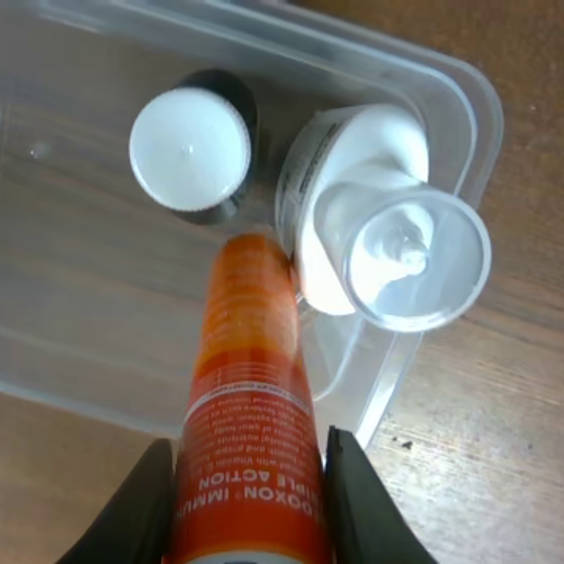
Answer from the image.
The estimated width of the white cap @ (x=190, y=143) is 3.0 centimetres.
